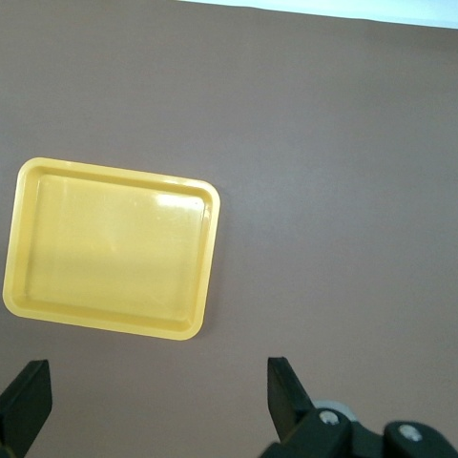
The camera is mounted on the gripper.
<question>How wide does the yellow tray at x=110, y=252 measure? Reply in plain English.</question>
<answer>Around 33.1 cm, I'd say.</answer>
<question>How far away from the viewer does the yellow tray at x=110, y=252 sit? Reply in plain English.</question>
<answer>About 62.8 cm from the camera.</answer>
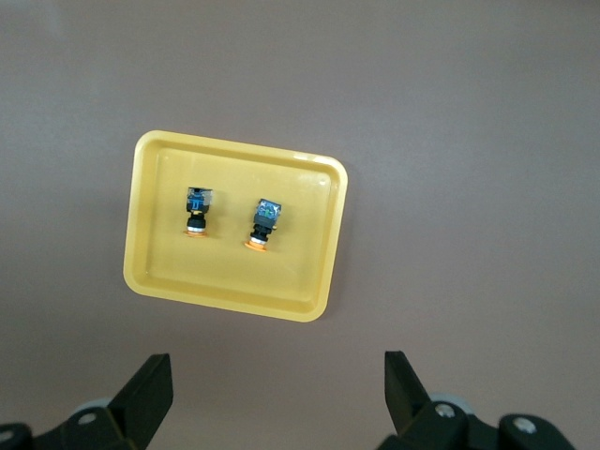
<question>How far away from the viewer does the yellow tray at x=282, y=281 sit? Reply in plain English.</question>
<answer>About 60.2 cm from the camera.</answer>
